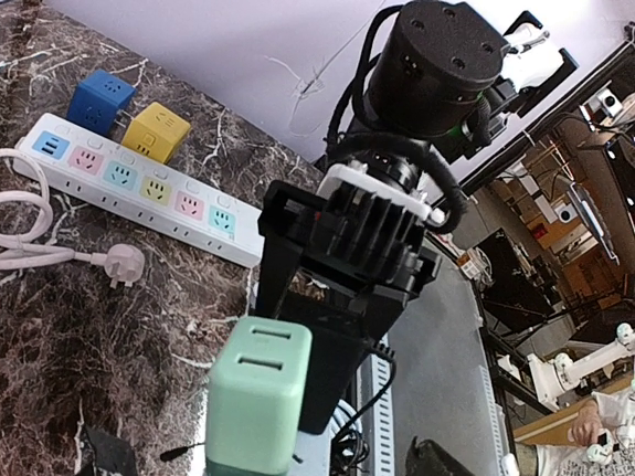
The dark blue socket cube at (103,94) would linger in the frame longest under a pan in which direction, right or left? left
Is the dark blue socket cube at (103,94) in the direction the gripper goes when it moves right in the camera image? no
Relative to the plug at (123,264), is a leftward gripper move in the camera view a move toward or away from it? toward
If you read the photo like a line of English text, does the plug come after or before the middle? before
